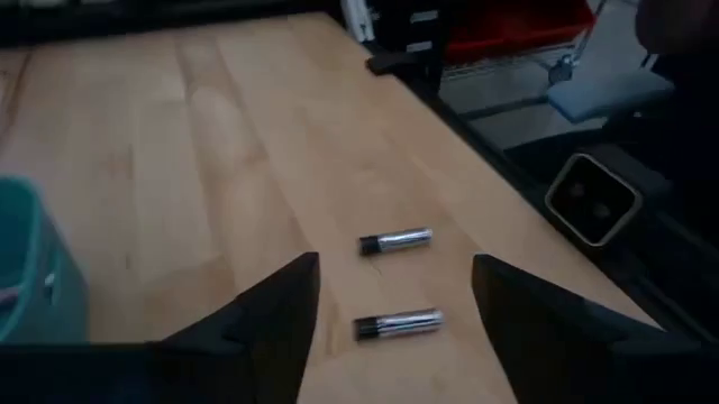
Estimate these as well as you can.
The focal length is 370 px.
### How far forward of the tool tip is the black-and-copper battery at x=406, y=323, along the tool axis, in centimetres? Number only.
5.3

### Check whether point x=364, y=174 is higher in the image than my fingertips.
yes

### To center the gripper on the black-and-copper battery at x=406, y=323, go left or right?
right

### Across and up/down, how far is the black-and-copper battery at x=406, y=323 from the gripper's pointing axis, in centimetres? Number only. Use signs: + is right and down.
[1.1, 6.1]

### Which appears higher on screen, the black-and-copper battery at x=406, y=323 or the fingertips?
the fingertips

